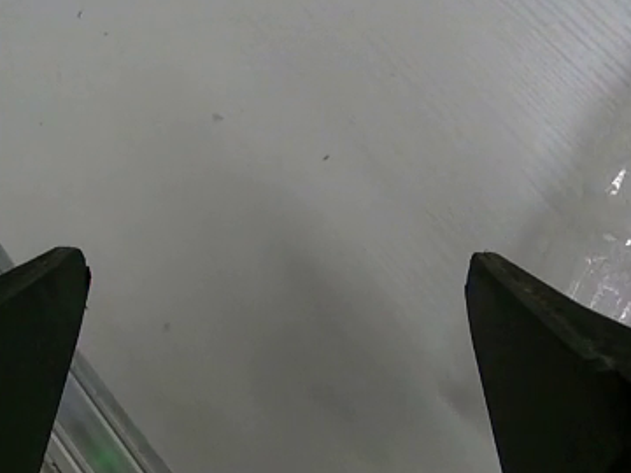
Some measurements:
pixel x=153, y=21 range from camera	330 millimetres
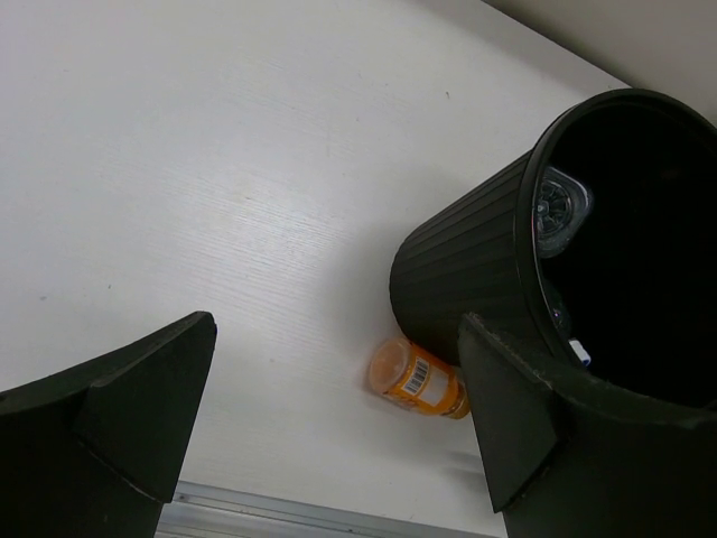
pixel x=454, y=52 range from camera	594 millimetres
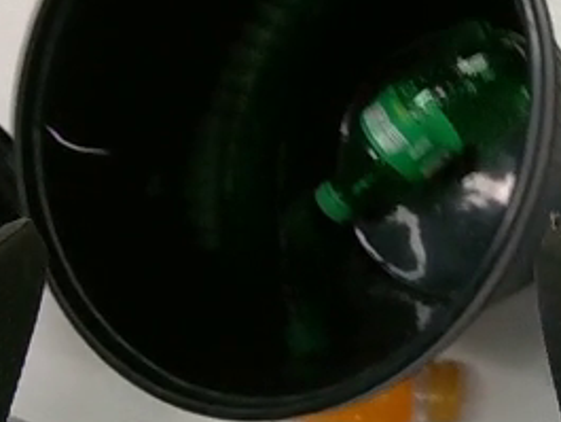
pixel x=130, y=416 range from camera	687 millimetres
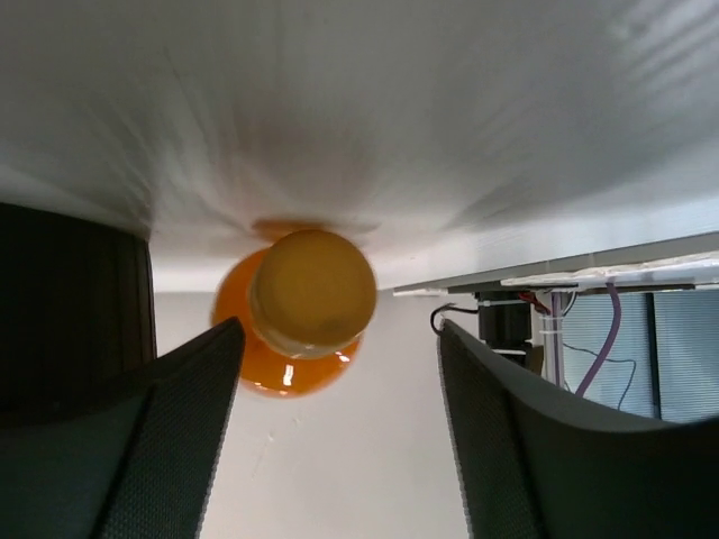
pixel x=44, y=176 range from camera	82 millimetres
